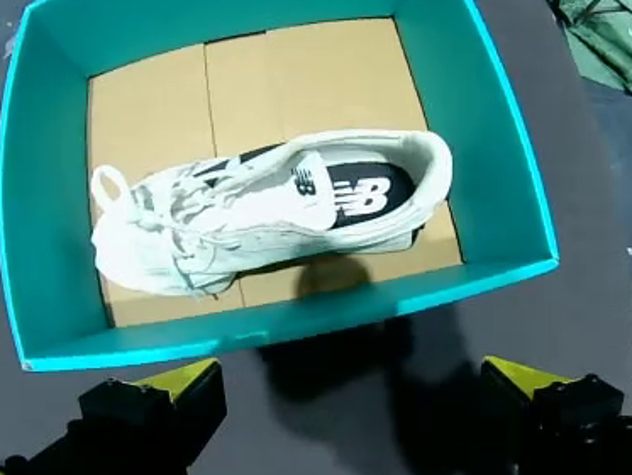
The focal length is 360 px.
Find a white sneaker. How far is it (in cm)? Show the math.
Position in the image: (195, 226)
Edges: (264, 150), (281, 262)
Size in the image = sqrt((281 - 264)^2 + (262 - 150)^2) = 113 px
Real size: about 7.5 cm
Depth = focal length * real size / size in the image = 360 * 7.5 / 113 = 23.9 cm
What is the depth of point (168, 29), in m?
0.280
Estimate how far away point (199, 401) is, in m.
0.087
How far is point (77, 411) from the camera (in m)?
0.269
